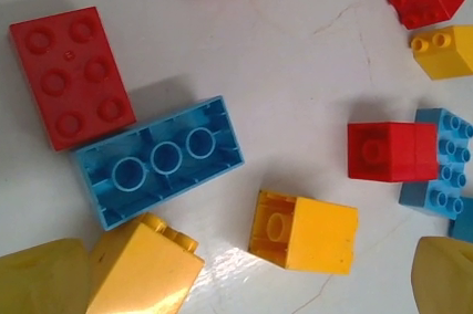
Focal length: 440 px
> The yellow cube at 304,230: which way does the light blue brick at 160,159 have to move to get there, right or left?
Right.
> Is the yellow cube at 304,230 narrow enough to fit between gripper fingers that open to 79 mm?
Yes.
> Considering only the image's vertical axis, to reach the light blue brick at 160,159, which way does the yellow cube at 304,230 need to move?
Up.
